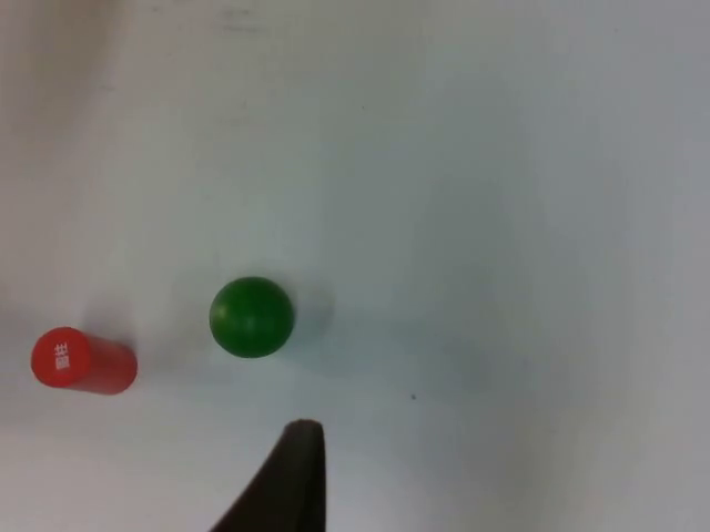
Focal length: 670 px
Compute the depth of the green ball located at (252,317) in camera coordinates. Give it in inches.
13.5

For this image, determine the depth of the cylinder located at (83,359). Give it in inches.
12.6

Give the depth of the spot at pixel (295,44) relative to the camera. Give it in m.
0.422

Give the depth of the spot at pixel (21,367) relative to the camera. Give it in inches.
15.0

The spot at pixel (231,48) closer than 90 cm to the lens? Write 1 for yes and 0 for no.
1

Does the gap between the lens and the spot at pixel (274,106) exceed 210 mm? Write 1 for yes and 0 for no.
1

